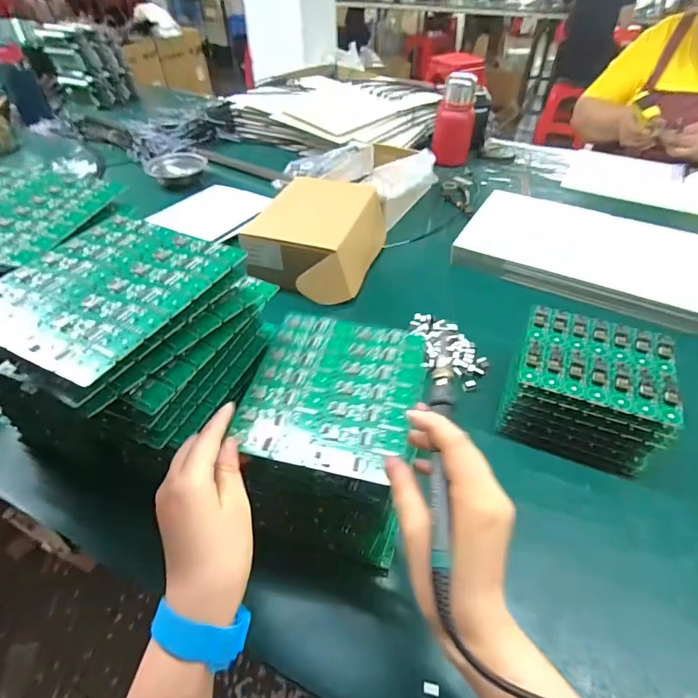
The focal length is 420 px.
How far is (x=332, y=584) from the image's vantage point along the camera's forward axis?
0.376m

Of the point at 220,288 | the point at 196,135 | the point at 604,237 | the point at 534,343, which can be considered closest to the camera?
the point at 220,288

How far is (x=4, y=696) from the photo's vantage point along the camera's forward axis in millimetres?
834

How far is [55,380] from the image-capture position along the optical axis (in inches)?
9.95

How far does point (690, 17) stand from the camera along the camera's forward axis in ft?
3.305

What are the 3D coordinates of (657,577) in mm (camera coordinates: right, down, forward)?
(275, 204, 379)

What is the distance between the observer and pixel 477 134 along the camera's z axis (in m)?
1.012

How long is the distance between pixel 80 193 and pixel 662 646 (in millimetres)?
645

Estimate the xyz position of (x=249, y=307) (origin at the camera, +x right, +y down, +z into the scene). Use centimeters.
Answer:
(-8.1, -3.4, 34.6)

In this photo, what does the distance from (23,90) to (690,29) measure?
1681 millimetres

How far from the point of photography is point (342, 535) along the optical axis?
387mm

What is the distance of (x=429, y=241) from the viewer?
0.774 metres

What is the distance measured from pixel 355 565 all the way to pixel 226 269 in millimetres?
277

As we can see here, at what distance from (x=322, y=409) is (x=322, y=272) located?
0.310 meters

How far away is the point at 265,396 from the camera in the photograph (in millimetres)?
351

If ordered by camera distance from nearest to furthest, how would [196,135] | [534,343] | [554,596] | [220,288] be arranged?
[220,288] → [554,596] → [534,343] → [196,135]

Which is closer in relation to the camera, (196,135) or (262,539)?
(262,539)

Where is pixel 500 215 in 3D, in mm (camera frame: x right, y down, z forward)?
(265, -235, 746)

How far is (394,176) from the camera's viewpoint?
778 millimetres

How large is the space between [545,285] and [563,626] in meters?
0.477

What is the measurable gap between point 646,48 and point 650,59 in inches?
1.88

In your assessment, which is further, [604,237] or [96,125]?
[96,125]

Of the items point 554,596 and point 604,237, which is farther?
point 604,237
